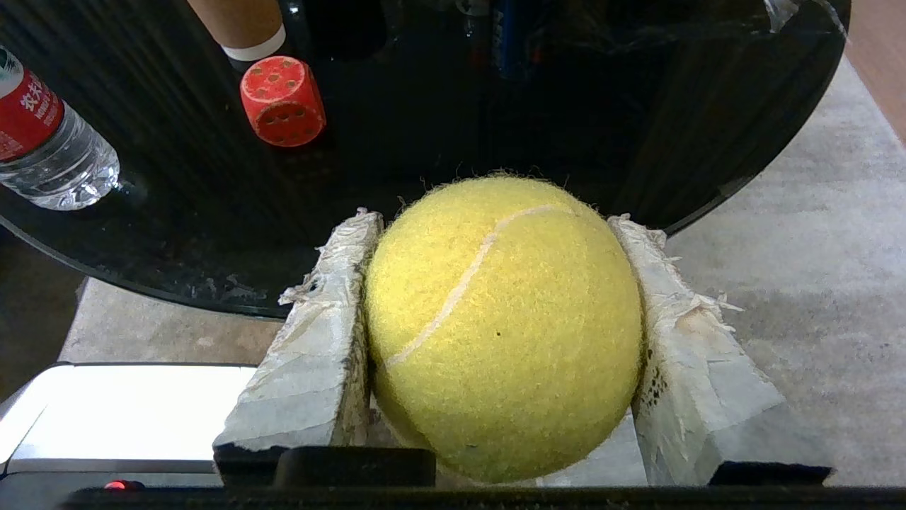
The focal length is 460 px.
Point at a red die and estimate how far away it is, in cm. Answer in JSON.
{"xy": [282, 101], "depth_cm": 31.8}
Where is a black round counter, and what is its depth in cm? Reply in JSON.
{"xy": [636, 142], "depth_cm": 35.4}
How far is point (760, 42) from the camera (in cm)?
39.7
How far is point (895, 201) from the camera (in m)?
0.813
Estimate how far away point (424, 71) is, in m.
0.393
